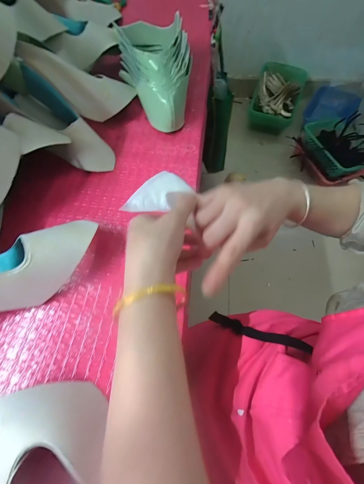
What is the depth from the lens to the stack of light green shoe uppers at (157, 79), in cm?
44.0
